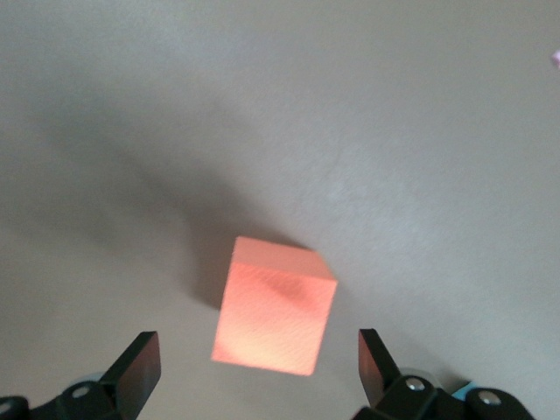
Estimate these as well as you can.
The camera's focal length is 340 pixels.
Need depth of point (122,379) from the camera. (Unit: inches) approximately 4.5 in
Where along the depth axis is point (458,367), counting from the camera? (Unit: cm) approximately 27.0 cm
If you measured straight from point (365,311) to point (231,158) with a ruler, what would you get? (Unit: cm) approximately 15.0 cm
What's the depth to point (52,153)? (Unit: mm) approximately 220 mm
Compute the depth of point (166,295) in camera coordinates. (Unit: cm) approximately 24.3 cm
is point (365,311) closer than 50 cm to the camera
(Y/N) Y
